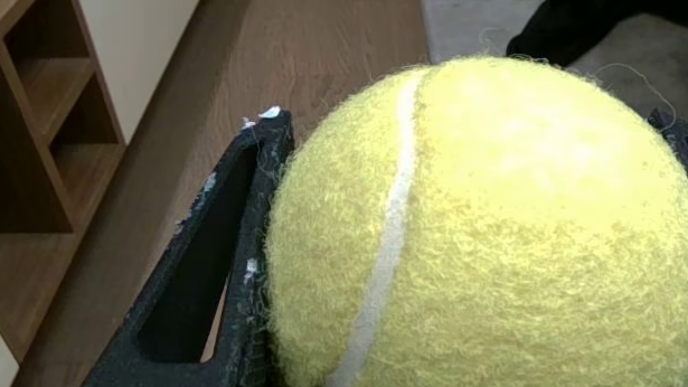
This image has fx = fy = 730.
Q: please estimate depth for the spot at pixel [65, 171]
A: 99.7 cm
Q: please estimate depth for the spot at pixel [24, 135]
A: 80.6 cm
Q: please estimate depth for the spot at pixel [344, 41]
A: 145.4 cm
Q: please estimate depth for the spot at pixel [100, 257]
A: 106.1 cm
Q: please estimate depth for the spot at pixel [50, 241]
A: 90.8 cm
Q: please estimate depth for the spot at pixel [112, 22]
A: 100.1 cm
